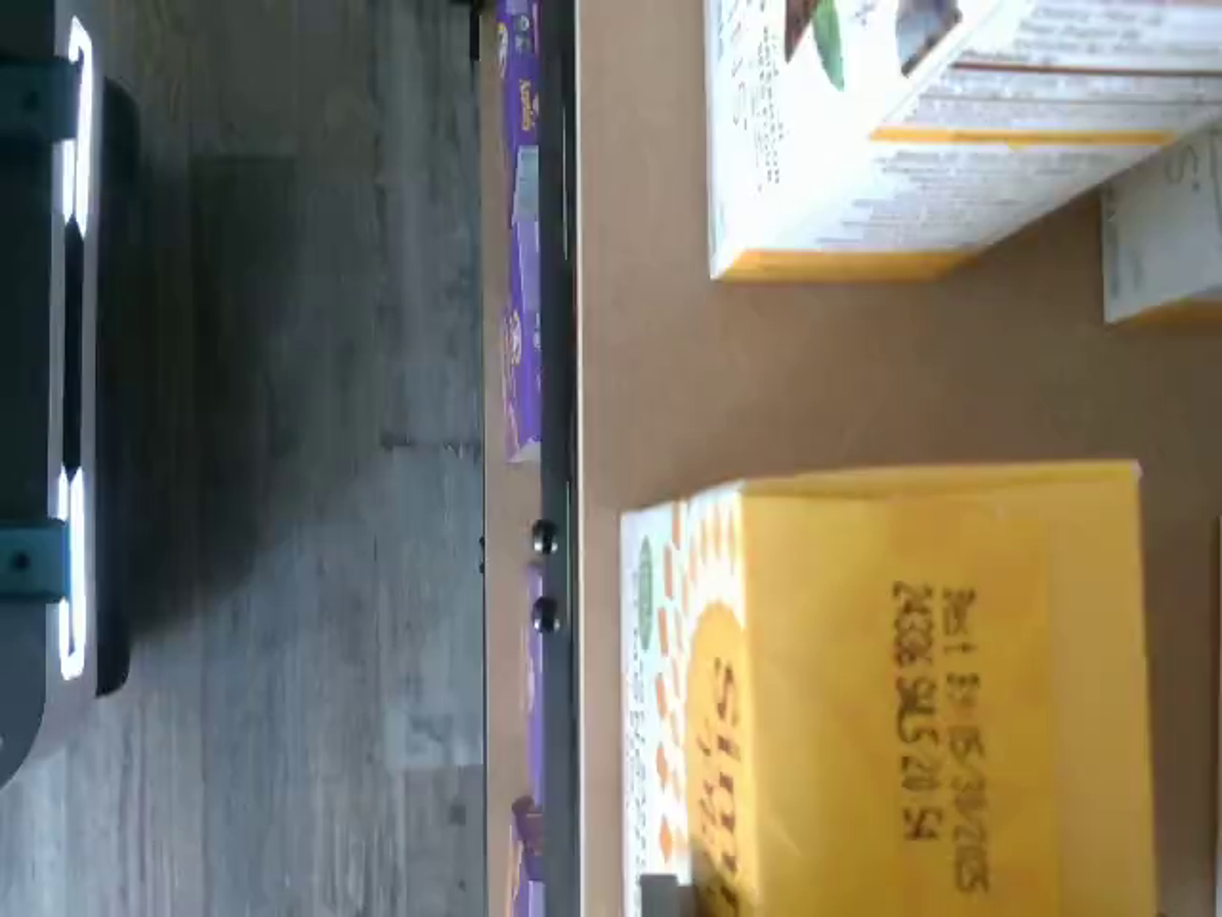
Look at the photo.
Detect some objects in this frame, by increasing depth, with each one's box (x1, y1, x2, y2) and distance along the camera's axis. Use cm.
white box: [705, 0, 1222, 279]; 17.0 cm
white box: [1104, 126, 1222, 323]; 24.9 cm
purple package: [496, 0, 540, 224]; 71.2 cm
purple package: [502, 224, 542, 462]; 72.0 cm
purple package: [525, 565, 544, 806]; 72.2 cm
purple package: [508, 797, 544, 917]; 76.8 cm

